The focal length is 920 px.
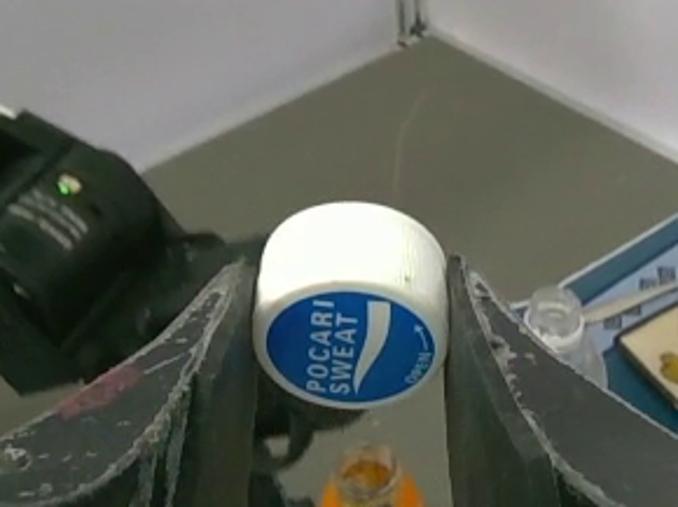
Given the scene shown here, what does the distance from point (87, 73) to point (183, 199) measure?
17.1cm

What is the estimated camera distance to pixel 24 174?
34.6cm

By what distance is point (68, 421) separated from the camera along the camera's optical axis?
0.085 metres

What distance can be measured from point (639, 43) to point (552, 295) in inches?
19.91

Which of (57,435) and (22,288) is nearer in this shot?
(57,435)

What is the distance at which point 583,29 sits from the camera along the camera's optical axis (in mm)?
951

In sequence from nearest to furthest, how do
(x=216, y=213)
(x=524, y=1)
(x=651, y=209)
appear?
(x=651, y=209) < (x=216, y=213) < (x=524, y=1)

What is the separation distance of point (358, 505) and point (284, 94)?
2.090 feet

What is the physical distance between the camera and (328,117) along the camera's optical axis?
3.287ft

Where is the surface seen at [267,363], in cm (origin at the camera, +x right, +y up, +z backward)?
(-0.8, -1.2, -10.3)

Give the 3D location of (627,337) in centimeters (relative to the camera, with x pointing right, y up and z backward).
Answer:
(22.4, -6.4, -70.9)

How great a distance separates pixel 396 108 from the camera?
100.2 cm

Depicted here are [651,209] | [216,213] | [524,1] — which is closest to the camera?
[651,209]

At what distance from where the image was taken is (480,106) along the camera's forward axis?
992 millimetres

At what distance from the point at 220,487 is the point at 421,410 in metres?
0.027

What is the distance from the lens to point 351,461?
1.813 feet

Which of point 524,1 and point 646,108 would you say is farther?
point 524,1

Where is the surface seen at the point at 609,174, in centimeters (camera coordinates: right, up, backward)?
(26.5, 7.8, -88.5)

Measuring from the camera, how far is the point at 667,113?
0.911 meters

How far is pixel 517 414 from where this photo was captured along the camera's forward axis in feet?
0.291

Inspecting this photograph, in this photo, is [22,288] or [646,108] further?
[646,108]

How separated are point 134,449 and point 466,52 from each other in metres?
1.049
